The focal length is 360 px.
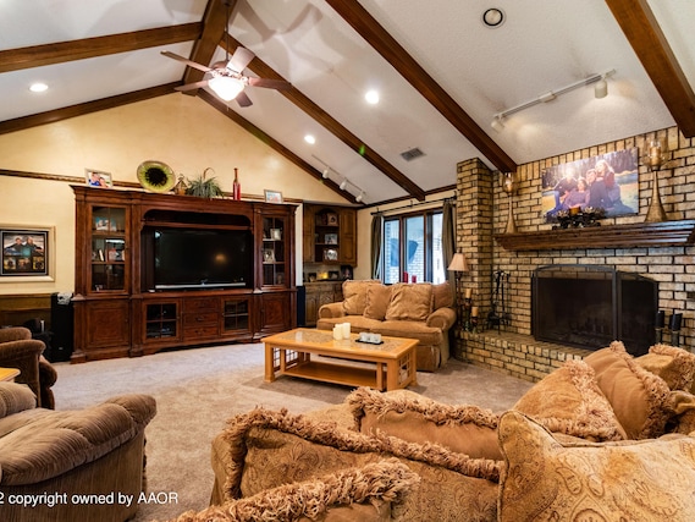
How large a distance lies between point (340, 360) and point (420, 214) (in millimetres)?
2919

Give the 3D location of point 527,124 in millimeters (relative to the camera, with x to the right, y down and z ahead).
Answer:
(1860, -1416, 3722)

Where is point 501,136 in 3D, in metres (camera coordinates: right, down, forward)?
(1.73, -1.40, 4.05)

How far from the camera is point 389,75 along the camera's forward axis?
150 inches

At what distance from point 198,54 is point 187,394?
3.98 metres

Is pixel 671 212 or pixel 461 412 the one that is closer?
pixel 461 412

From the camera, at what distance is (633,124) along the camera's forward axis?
10.6ft

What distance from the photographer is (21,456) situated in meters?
1.18

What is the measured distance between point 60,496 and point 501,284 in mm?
4423

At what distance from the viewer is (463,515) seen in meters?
0.64

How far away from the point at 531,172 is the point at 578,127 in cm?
77

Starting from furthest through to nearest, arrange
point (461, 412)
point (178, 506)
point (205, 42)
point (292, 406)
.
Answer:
point (205, 42)
point (292, 406)
point (178, 506)
point (461, 412)

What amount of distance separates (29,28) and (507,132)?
446 centimetres

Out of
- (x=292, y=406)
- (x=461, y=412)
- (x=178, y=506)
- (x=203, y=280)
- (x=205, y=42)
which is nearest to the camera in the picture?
(x=461, y=412)

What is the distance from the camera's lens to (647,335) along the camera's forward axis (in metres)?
3.20

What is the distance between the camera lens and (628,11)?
89.8 inches

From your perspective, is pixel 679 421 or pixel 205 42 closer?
pixel 679 421

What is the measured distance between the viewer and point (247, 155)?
236 inches

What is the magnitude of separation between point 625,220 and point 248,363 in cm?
423

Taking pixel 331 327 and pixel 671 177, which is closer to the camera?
pixel 671 177

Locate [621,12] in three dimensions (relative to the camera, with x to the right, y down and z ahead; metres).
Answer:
(1.75, -1.59, 2.30)

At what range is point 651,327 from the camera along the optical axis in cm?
318

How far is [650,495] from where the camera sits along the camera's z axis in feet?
1.70
